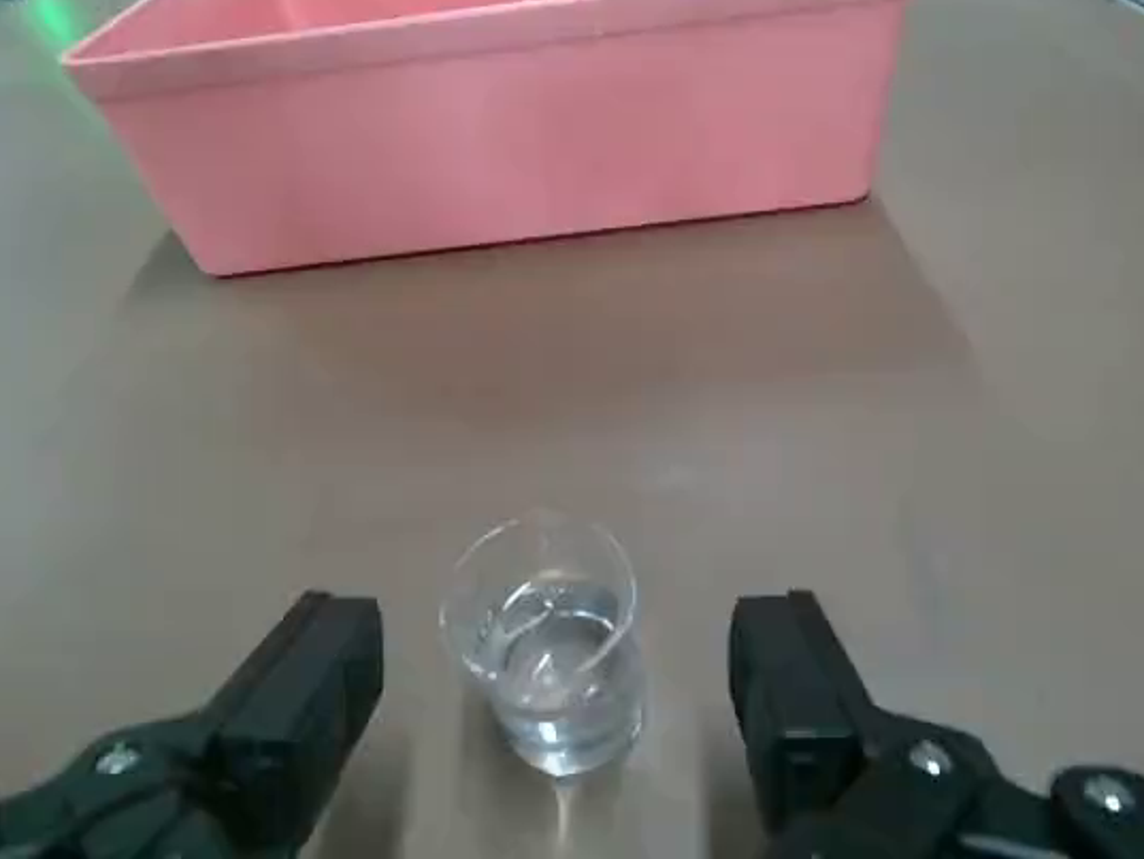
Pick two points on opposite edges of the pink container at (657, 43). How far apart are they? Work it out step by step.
Physical size ≈ 30.0 cm
Edges: (102, 110), (902, 16)
Size in pixels = √((902 - 102)² + (110 - 16)²) = 806 px
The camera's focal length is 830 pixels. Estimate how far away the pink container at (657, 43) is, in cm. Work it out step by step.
Distance = focal length · physical size / size in pixels = 830 · 30.0 / 806 = 30.9 cm
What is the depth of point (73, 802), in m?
0.088
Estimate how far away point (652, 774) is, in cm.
18.1
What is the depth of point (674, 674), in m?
0.199
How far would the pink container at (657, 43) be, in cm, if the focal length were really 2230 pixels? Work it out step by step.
Distance = focal length · physical size / size in pixels = 2230 · 30.0 / 806 = 83.0 cm
